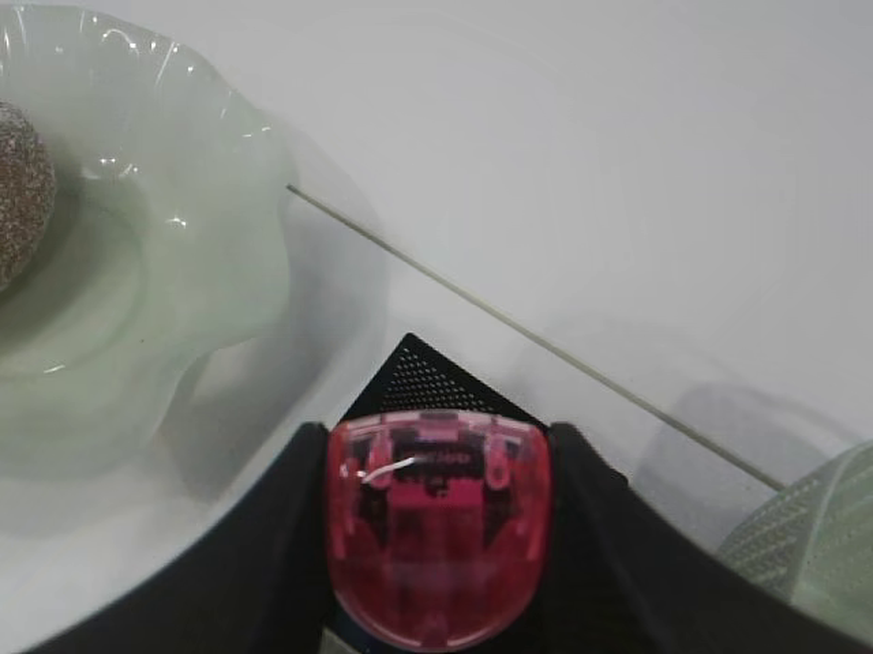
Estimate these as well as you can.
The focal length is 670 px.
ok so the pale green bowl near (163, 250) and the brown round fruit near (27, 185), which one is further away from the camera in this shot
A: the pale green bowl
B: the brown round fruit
A
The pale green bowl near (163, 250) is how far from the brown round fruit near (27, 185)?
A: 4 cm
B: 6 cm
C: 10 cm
B
